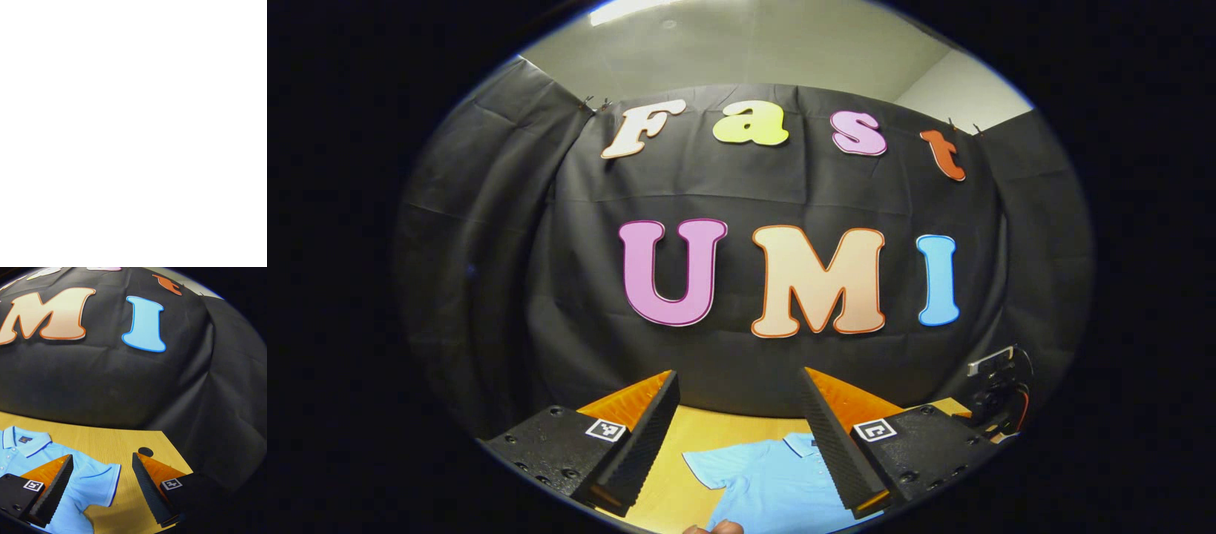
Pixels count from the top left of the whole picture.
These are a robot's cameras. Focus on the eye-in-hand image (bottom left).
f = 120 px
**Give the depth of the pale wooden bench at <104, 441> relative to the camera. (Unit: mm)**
The depth of the pale wooden bench at <104, 441> is 358 millimetres.

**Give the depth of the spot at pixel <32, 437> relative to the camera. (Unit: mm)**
The depth of the spot at pixel <32, 437> is 252 millimetres.

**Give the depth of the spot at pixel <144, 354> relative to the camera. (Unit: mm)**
The depth of the spot at pixel <144, 354> is 390 millimetres.

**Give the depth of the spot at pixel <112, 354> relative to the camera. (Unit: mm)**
The depth of the spot at pixel <112, 354> is 349 millimetres.

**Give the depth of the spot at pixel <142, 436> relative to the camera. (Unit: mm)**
The depth of the spot at pixel <142, 436> is 443 millimetres.

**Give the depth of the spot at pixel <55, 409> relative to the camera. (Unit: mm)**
The depth of the spot at pixel <55, 409> is 351 millimetres.

